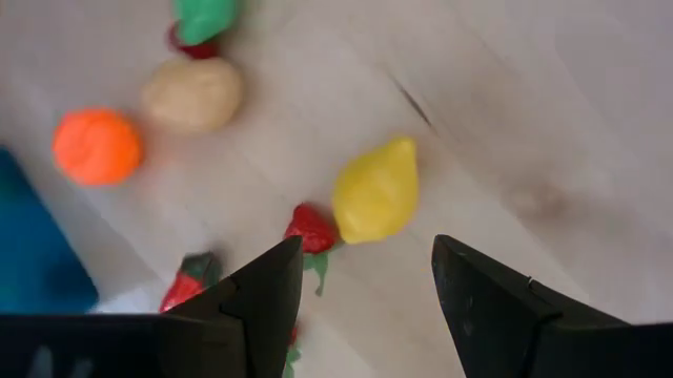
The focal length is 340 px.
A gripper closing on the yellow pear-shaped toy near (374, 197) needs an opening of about 4.3 centimeters.
